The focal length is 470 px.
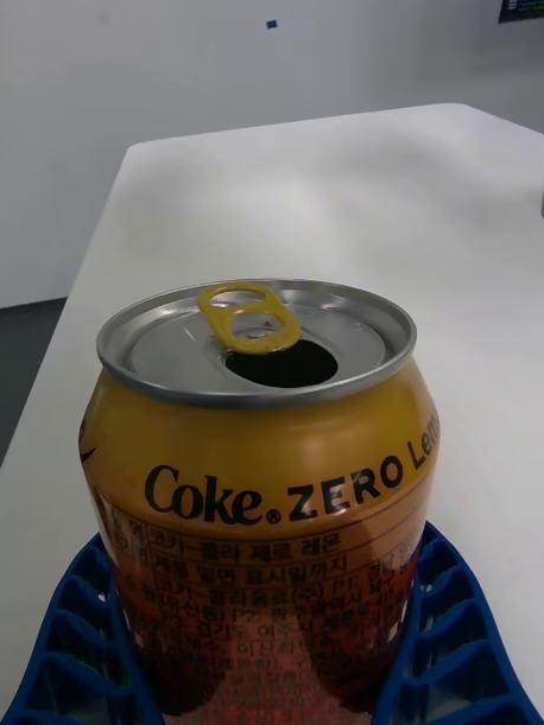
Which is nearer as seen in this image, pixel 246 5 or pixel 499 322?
pixel 499 322

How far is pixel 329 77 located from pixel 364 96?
0.131 m

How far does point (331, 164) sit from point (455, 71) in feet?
3.922

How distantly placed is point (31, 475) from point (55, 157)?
165.2cm

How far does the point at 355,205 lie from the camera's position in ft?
1.694

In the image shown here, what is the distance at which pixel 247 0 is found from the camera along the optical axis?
1.341 m

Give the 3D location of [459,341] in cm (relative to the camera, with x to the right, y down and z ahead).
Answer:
(12.4, -1.4, 30.8)

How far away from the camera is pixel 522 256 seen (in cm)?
39.6

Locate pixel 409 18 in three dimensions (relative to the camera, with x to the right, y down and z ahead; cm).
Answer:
(41.5, -104.3, 140.0)

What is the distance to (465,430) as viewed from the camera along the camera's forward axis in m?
0.246

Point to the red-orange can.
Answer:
(263, 491)

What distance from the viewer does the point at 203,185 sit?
23.92 inches

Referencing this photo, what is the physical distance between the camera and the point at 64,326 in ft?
1.166

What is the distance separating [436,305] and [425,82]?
1.507 m

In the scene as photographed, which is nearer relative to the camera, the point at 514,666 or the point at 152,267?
the point at 514,666

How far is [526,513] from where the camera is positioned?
0.673 ft

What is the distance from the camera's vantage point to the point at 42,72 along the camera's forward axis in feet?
4.637

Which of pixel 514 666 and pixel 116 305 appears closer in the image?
pixel 514 666
